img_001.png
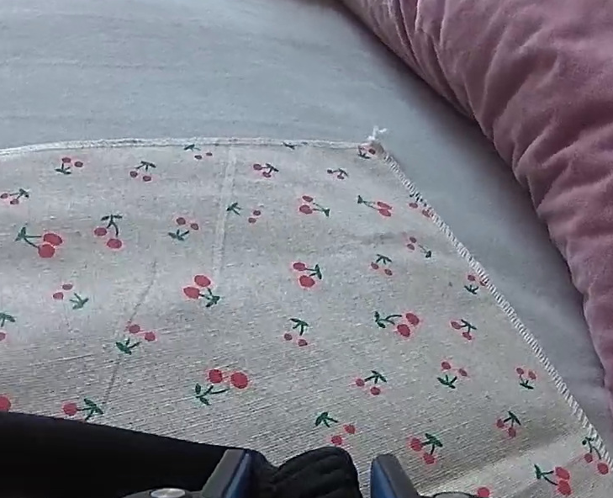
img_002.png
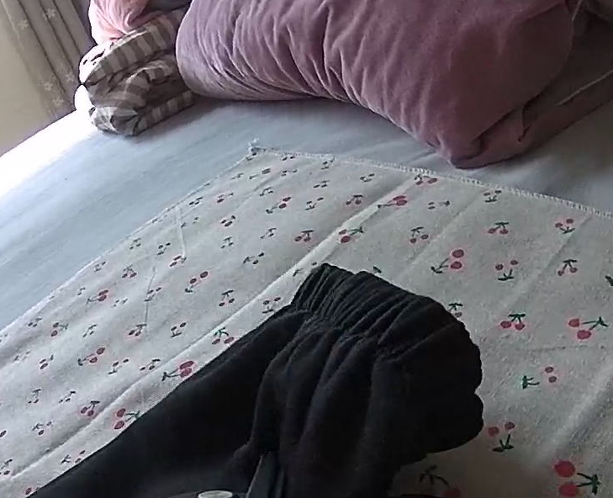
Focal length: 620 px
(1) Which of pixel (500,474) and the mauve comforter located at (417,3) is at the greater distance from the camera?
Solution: The mauve comforter located at (417,3).
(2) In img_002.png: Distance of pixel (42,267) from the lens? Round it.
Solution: Approx. 49 centimetres.
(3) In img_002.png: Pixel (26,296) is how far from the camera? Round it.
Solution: Approx. 45 centimetres.
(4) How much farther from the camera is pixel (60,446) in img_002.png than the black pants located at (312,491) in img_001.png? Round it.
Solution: 13 centimetres.
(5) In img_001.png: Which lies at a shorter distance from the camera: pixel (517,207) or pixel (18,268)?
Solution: Pixel (18,268).
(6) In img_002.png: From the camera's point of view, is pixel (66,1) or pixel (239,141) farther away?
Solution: Pixel (66,1).
